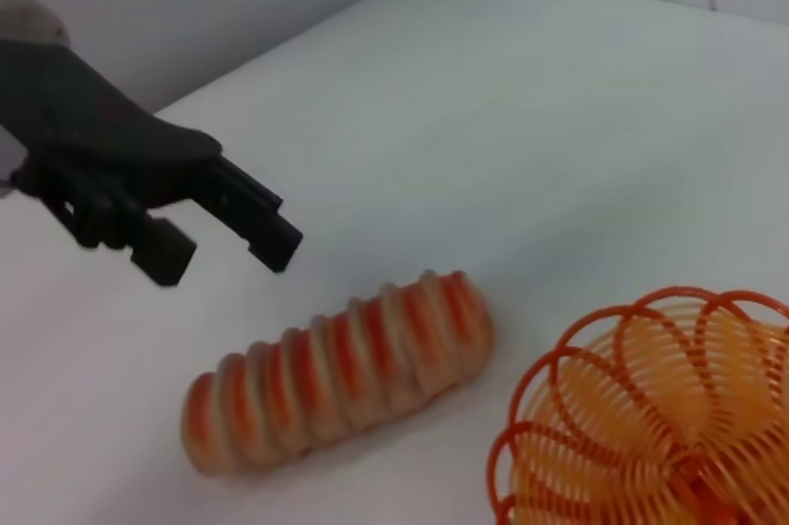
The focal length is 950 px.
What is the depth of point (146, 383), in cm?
51.2
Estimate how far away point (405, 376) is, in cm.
40.7
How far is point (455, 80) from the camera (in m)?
0.71
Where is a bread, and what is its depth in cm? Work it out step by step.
Position in the image: (338, 369)
Opposite edges: (183, 437), (490, 314)
Size in pixels = √((490 - 183)² + (437 - 314)²) = 331 px
Physical size ≈ 14.1 cm
Distance from the camera = focal length · physical size / size in pixels = 950 · 14.1 / 331 = 40.5 cm
